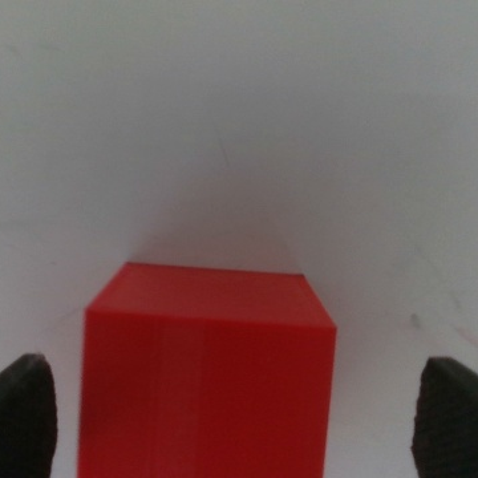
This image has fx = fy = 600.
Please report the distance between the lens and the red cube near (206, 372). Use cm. roughly 11.7 cm
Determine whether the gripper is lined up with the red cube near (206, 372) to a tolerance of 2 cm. yes
